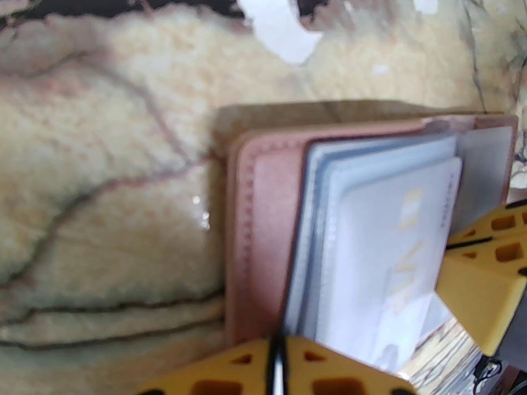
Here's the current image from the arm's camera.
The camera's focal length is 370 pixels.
Query: The pink card holder at pixel 261,228 closer than 0.7 inches to the fingertips?
Result: no
Query: how far is the grey-white card at pixel 387,250 off the gripper line vertically in the hand cam
Result: up: 0.8 inches
Query: How far does the hand need to go straight ahead to be even with the grey-white card at pixel 387,250?
Result: approximately 0.4 inches
Query: how much left or right till im lined up with the grey-white card at pixel 387,250
Result: right: 1.4 inches
